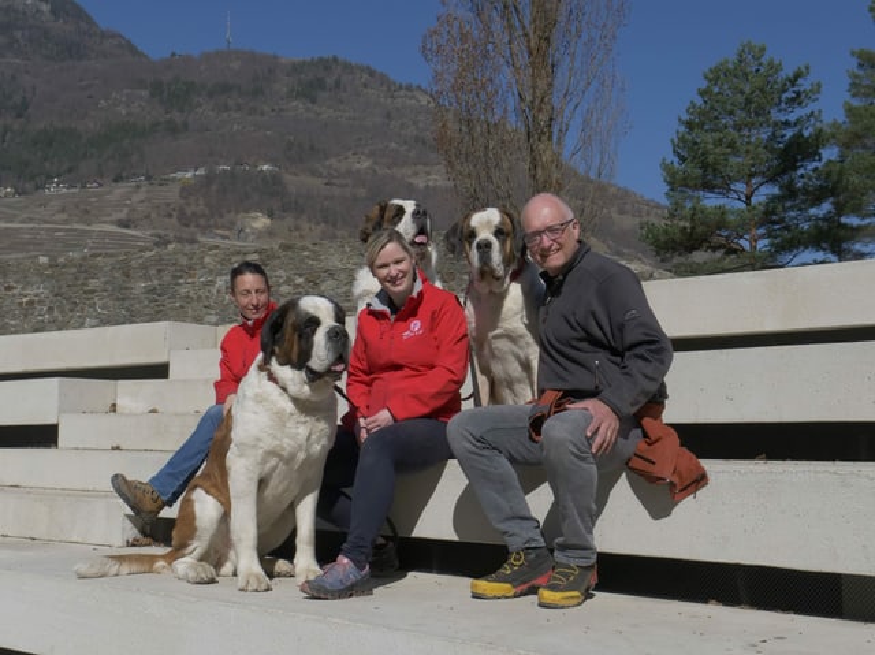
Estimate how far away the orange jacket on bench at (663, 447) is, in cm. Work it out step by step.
Edges: (640, 411), (695, 493)
True size ≈ 32.4 cm
Size in the image = √((695 − 640)² + (493 − 411)²) = 99 px
Focal length ≈ 940 px
Distance = focal length × true size ÷ size in the image = 940 × 32.4 ÷ 99 = 307.6 cm
